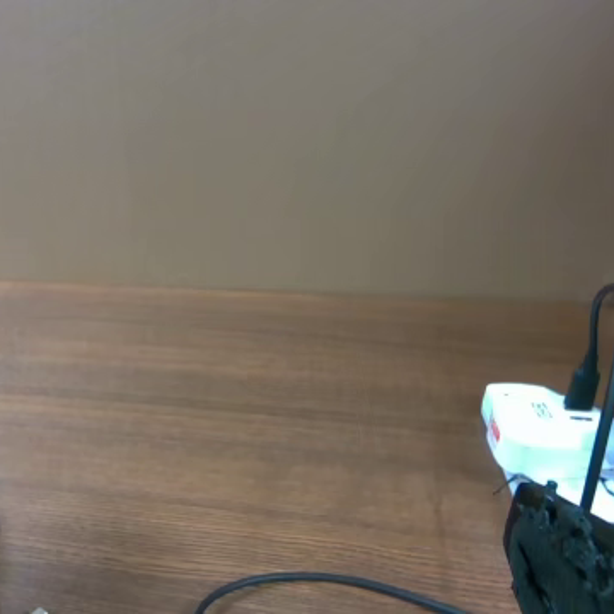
the white power strip at 541,435 approach depth from the jaw tips: 18.7 centimetres
side shift to align with the white power strip at 541,435: right by 17.2 centimetres
